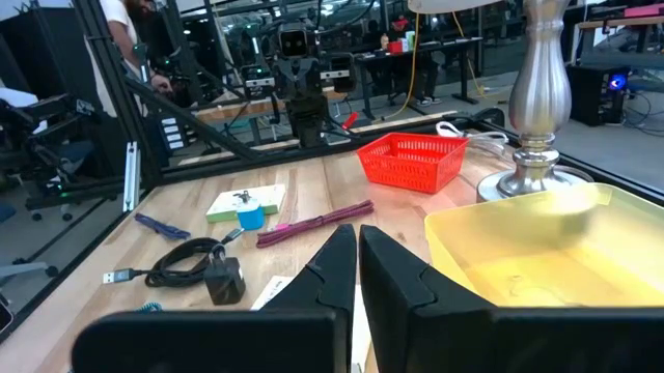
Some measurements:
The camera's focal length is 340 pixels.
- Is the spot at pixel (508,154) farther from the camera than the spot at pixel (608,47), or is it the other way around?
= spot at pixel (608,47)
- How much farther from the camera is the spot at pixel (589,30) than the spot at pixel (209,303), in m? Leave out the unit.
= 2.975
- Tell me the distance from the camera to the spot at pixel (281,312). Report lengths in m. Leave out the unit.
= 0.035
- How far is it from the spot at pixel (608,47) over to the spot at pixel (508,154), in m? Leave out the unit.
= 3.828
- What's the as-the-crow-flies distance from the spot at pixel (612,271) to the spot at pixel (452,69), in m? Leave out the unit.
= 4.928
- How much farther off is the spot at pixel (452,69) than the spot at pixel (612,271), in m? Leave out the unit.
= 4.380
